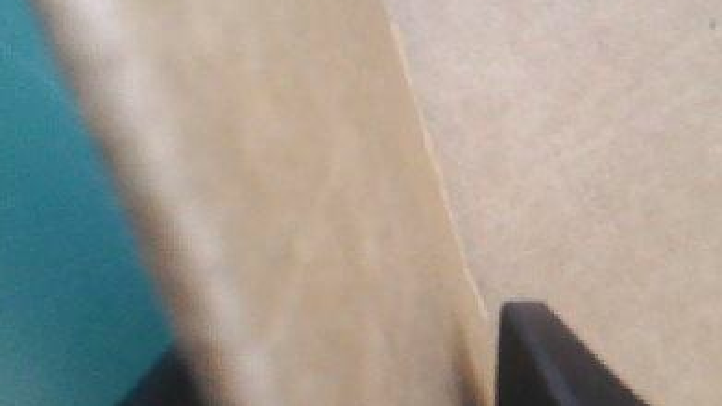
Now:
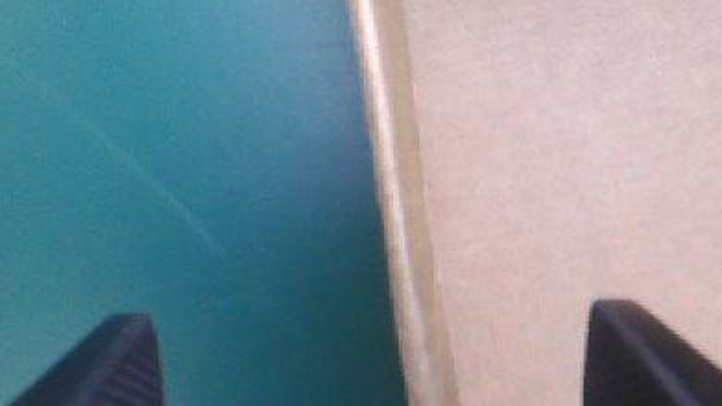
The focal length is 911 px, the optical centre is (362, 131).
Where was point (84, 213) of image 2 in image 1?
[47, 145]
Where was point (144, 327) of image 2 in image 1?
on the gripper
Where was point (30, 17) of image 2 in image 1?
out of view
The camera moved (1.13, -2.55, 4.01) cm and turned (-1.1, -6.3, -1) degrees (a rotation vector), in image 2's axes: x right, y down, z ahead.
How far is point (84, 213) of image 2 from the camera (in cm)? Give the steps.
Same point in image 1: (47, 145)
Lens distortion: small
Without the rotation = (47, 145) rotated by (1.1, 6.3, 1) degrees = (155, 123)
Shift in y = 123 - 213 = -90 px
Pixels from centre = 123 - 131 = -8 px
Depth = (focal length * move down - pixels from centre * move ahead) / shift = (911 * (-2.55) - (-8) * 4.01) / (-90) = (-2323.05 - (-32.08)) / (-90) = -2290.97 / (-90) = 25.5 cm
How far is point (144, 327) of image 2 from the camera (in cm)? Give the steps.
Same point in image 1: it moves with the camera, so can't triangulate
Depth ≈ 11.2 cm
